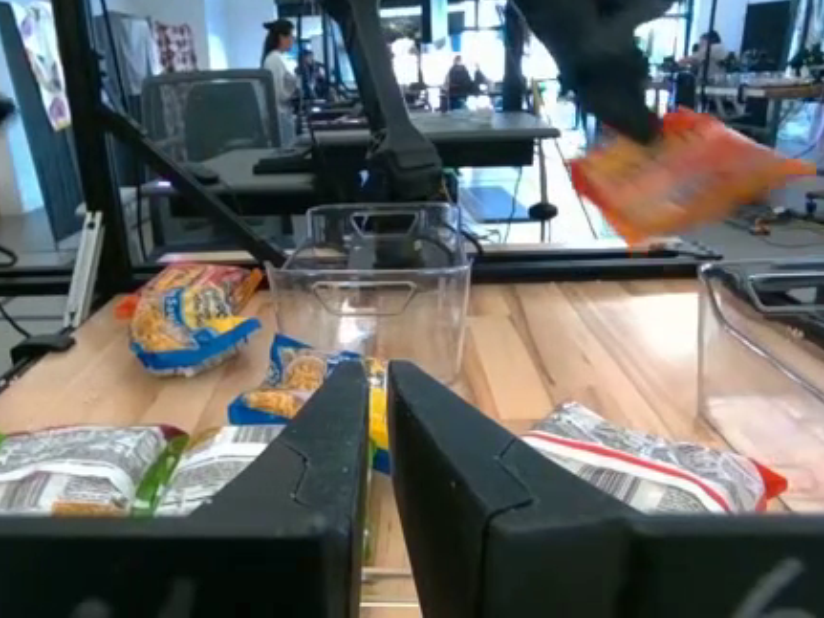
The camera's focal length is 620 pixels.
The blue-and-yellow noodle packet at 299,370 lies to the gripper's left.
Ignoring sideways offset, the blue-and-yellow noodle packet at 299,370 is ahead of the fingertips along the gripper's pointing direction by 306 millimeters.
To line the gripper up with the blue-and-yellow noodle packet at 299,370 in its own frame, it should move 29 millimeters to the left and 167 millimeters down.
